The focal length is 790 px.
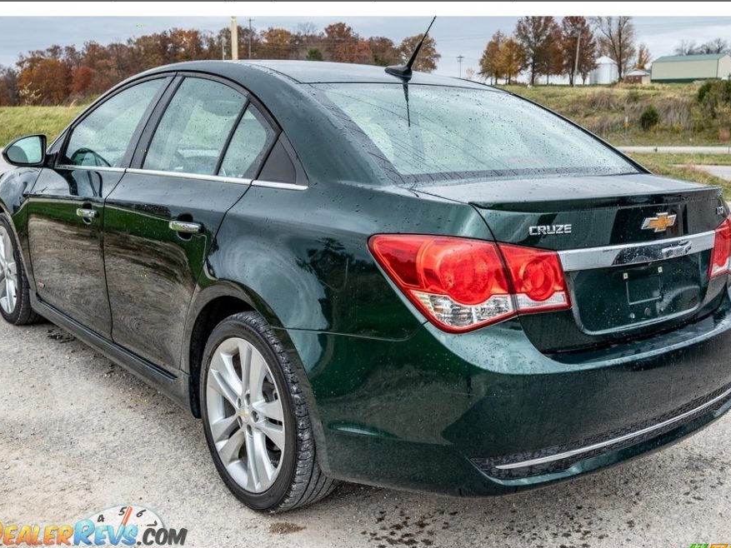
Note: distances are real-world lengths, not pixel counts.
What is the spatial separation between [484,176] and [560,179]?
0.86 feet

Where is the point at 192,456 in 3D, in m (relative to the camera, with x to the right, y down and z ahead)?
(-0.73, 0.78, 3.33)

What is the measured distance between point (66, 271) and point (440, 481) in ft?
8.74

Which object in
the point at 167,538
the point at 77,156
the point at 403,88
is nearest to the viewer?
the point at 167,538

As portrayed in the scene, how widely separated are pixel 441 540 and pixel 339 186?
125cm

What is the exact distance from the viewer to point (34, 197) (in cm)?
457

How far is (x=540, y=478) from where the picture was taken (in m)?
2.32

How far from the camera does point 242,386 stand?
9.35ft

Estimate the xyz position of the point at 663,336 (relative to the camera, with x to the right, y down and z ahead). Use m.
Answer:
(0.98, 0.20, 2.58)

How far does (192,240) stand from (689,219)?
180 centimetres

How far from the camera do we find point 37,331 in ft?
16.7

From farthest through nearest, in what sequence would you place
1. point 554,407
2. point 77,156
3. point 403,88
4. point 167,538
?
point 77,156 → point 403,88 → point 167,538 → point 554,407

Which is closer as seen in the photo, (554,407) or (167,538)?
(554,407)

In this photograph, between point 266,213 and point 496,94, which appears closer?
point 266,213

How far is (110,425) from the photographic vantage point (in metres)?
3.63

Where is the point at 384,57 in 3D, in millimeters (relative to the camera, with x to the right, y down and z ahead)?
(177, -2002, 7277)

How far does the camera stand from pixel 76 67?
56.4 m

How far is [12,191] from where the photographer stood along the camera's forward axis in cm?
493

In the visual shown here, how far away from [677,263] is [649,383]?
45cm

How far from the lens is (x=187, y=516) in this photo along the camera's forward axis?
2828 millimetres

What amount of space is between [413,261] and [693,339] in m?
1.05

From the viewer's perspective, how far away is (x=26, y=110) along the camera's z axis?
3405 centimetres
